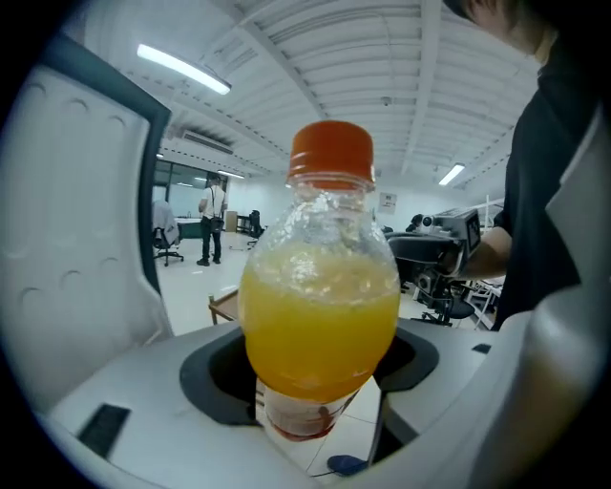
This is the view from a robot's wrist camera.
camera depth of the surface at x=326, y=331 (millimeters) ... 49
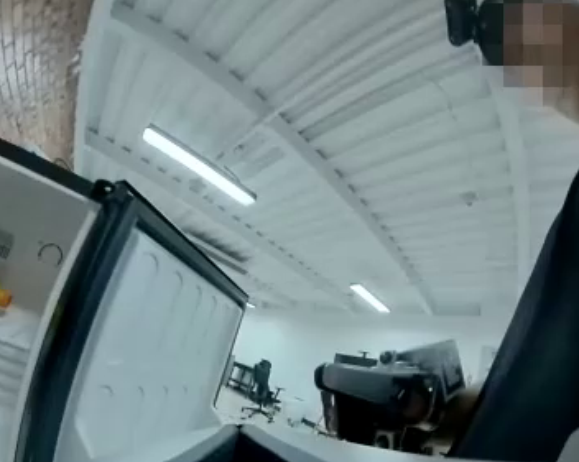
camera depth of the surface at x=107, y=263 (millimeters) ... 216
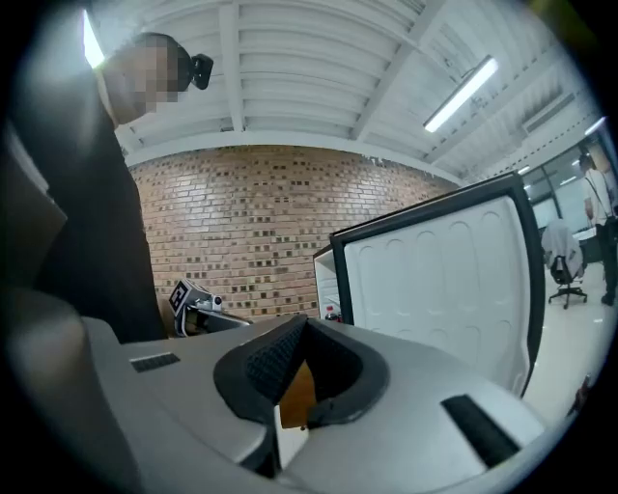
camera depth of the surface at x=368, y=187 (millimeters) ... 1503
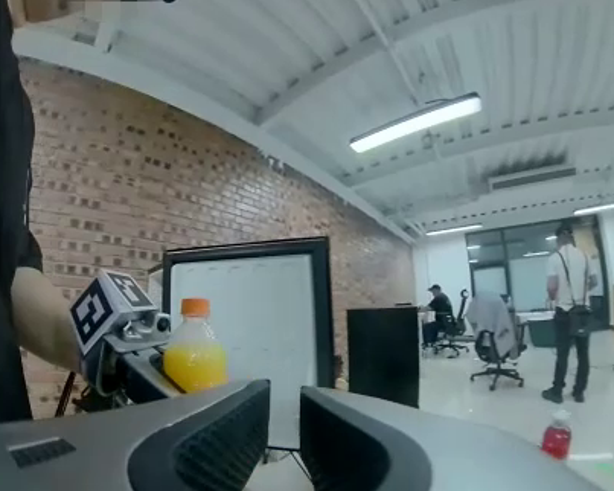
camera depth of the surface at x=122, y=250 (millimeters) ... 1072
